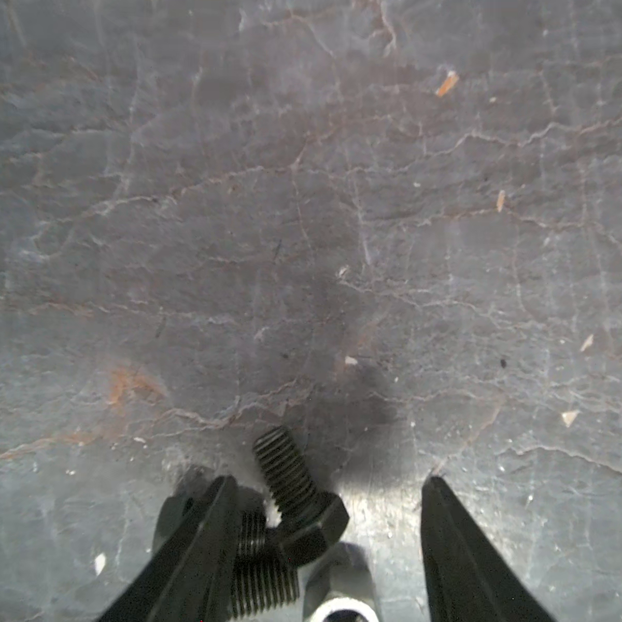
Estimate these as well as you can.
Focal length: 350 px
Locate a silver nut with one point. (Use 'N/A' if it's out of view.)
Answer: (340, 592)
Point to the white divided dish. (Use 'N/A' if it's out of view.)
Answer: N/A
